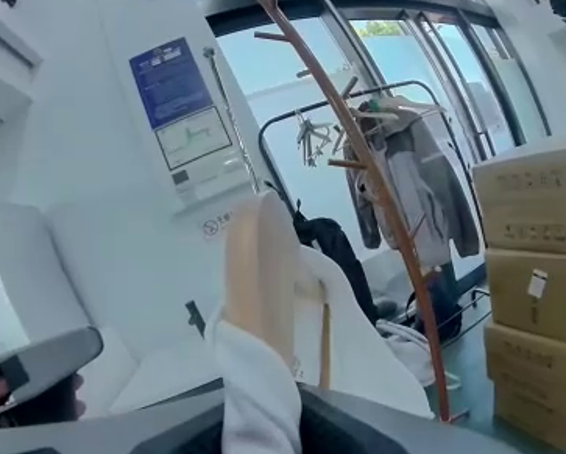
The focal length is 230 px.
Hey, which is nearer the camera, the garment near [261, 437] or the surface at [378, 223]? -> The garment near [261, 437]
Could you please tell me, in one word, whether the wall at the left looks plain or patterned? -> Plain
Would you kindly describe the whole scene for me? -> The tilted view shows a bright room with white walls, a blue and white poster, and large glass panels at the back. A wooden coat stand rises in front of a dark metal rack holding clothes and hangers, with cardboard boxes stacked on the right. In the foreground is a light wooden piece with white fabric around it, above the dark parts of the gripper.
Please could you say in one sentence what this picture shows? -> It shows a tilted, close-up gripper view of a white room with a wooden coat stand, a clothes rack and stacked cardboard boxes.
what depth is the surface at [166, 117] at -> About 972 mm
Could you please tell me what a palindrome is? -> A palindrome is a word or phrase that reads the same forwards and backwards, such as "level".
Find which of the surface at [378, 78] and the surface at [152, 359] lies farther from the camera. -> The surface at [378, 78]
